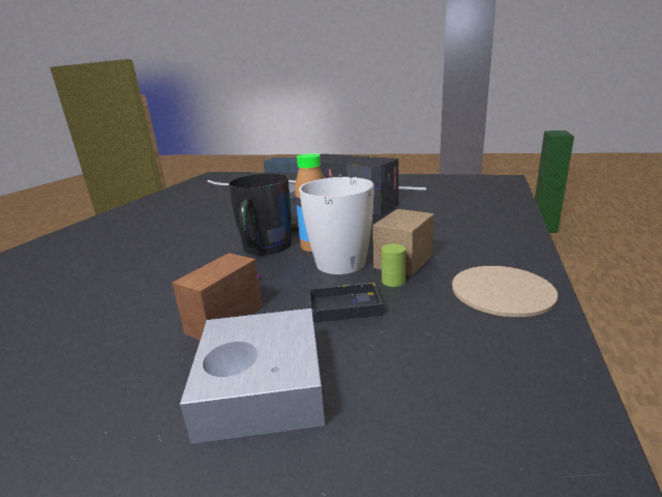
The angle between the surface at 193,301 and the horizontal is 90°.
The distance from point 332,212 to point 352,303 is 10 centimetres.
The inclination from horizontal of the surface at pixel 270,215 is 88°.
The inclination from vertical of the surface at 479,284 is 90°.
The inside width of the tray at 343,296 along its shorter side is 4 centimetres.
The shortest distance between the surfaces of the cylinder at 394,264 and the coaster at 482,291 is 5 centimetres.
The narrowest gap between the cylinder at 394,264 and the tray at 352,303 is 2 centimetres.
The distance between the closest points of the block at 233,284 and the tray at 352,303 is 5 centimetres.
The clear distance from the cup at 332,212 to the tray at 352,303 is 5 centimetres.
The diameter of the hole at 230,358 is 4 centimetres.
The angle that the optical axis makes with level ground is 23°.
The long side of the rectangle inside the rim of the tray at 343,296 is 7 centimetres.
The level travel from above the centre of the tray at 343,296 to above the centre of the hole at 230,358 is 15 centimetres.
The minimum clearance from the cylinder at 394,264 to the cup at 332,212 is 3 centimetres.
